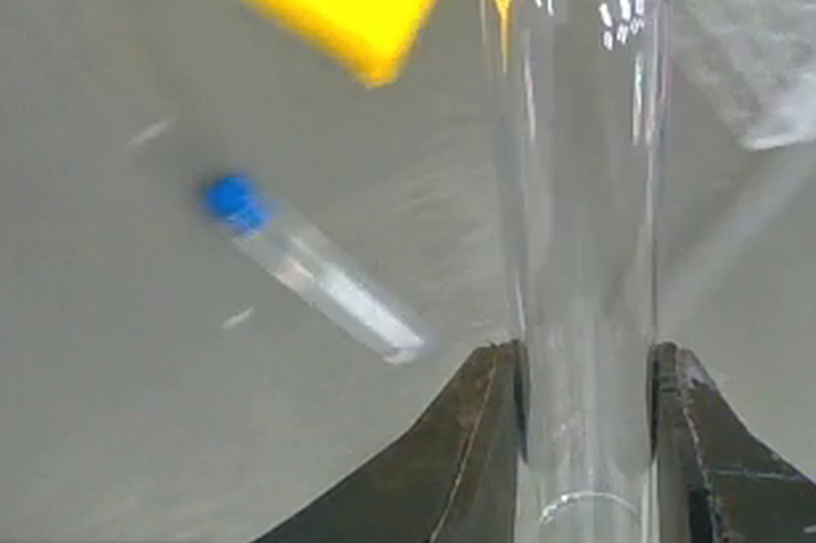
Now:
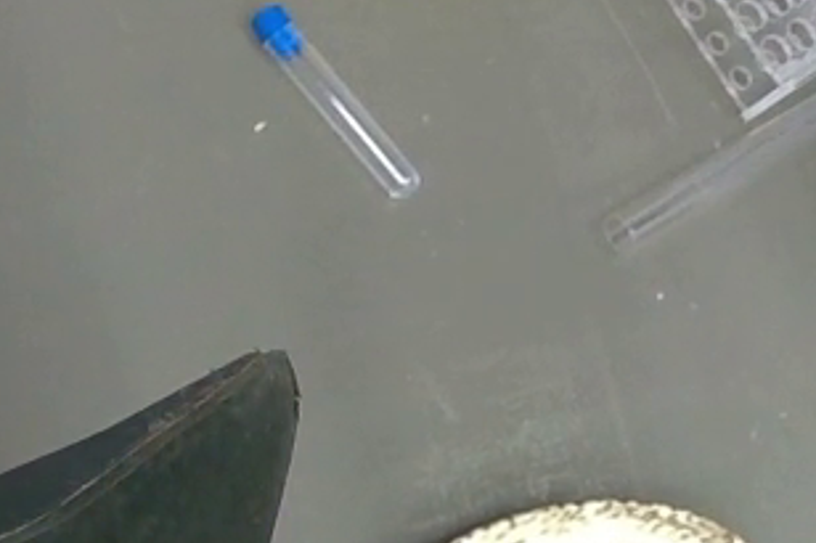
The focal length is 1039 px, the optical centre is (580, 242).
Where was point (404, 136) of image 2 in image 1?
[396, 280]
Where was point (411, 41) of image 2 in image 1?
[385, 160]
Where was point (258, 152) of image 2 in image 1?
[242, 350]
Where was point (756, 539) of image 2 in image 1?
out of view
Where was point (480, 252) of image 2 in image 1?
hidden
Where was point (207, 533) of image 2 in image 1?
on the gripper
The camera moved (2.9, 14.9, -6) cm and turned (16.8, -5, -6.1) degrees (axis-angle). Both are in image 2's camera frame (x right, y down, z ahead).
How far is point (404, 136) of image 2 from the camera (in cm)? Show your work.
Same point in image 1: (396, 280)
Lens distortion: small
With the camera's turn undone = (396, 280) rotated by (-16.8, 5, 6.1) degrees = (462, 578)
Disparity in y = 578 − 136 = 442 px
Pixels from centre = 578 − 242 = 336 px
Depth = (focal length × move down − pixels from centre × move ahead) ÷ disparity = (1039 × 14.9 − 336 × (-6)) ÷ 442 = (15481.1 − (-2016)) ÷ 442 = 17497.1 ÷ 442 = 39.6 cm
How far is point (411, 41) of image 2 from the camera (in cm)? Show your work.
Same point in image 1: (385, 160)
Lens distortion: small
With the camera's turn undone = (385, 160) rotated by (-16.8, 5, 6.1) degrees = (469, 451)
Disparity in y = 451 − 41 = 410 px
Pixels from centre = 451 − 242 = 209 px
Depth = (focal length × move down − pixels from centre × move ahead) ÷ disparity = (1039 × 14.9 − 209 × (-6)) ÷ 410 = (15481.1 − (-1254)) ÷ 410 = 16735.1 ÷ 410 = 40.8 cm
